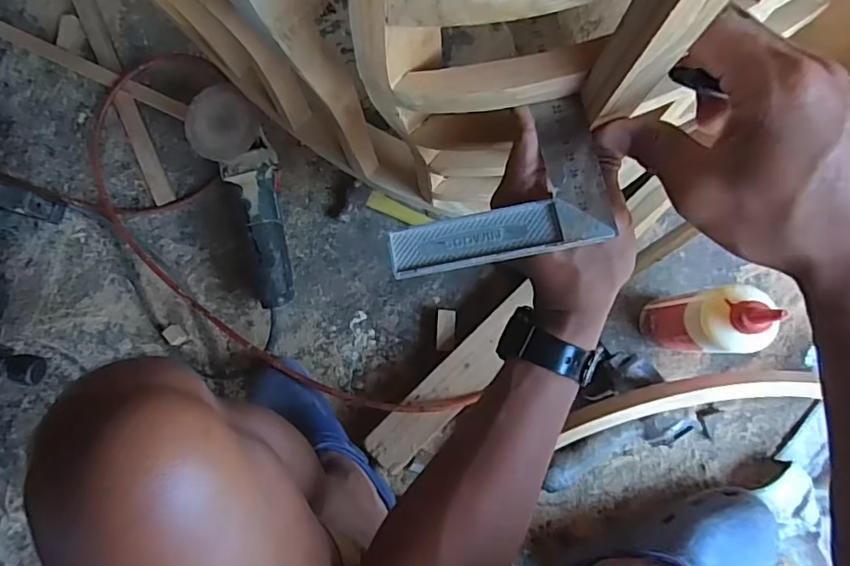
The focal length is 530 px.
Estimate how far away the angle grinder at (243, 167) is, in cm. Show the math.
Edge pixels: (199, 91), (291, 296)
Actual size ≈ 30.2 cm
Size in the image = √((291 − 199)² + (296 − 91)²) = 225 px
Depth = focal length × actual size / size in the image = 530 × 30.2 / 225 = 71.1 cm
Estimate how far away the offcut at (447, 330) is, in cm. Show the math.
Edge pixels: (446, 309), (444, 351)
Actual size ≈ 5.7 cm
Size in the image = √((446 − 444)² + (351 − 309)²) = 42 px
Depth = focal length × actual size / size in the image = 530 × 5.7 / 42 = 71.9 cm
